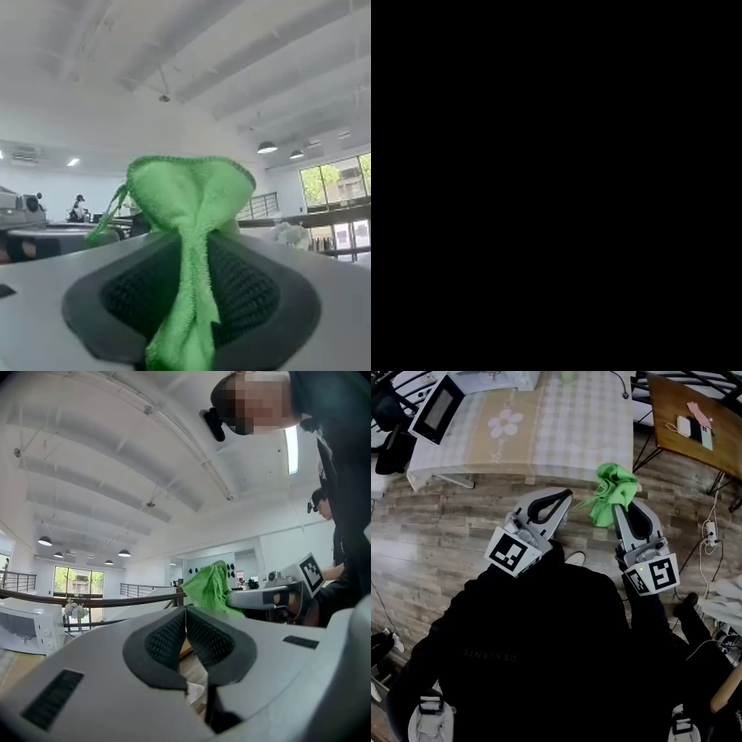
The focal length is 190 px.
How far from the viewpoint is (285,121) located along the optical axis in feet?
16.335

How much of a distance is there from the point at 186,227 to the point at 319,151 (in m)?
6.977

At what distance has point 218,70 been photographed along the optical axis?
327.8cm

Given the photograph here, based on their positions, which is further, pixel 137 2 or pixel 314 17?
pixel 314 17

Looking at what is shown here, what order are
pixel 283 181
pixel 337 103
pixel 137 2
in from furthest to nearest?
pixel 283 181
pixel 337 103
pixel 137 2

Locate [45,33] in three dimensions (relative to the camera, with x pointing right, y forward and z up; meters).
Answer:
(-1.962, 1.748, 1.921)

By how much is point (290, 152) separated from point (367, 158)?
8.480 ft

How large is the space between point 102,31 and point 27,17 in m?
1.050

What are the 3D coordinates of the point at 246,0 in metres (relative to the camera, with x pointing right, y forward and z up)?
(0.798, 1.676, 2.318)

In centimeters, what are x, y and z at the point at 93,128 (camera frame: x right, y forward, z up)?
(-159.3, 303.6, 93.1)

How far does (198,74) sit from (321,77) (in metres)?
2.842

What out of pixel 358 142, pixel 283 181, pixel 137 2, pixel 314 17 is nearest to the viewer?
pixel 137 2

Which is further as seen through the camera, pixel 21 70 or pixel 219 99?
pixel 219 99

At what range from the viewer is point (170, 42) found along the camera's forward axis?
2.428 m

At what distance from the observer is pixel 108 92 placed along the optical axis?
124.18 inches

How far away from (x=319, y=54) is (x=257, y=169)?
393.2 centimetres

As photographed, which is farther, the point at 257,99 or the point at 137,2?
the point at 257,99

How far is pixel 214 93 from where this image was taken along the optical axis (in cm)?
395.6

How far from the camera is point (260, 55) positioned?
9.054ft

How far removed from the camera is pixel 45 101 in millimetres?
2496

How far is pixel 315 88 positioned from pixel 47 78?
5.625 meters

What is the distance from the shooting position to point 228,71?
319.7 centimetres

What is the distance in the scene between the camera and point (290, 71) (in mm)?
3284
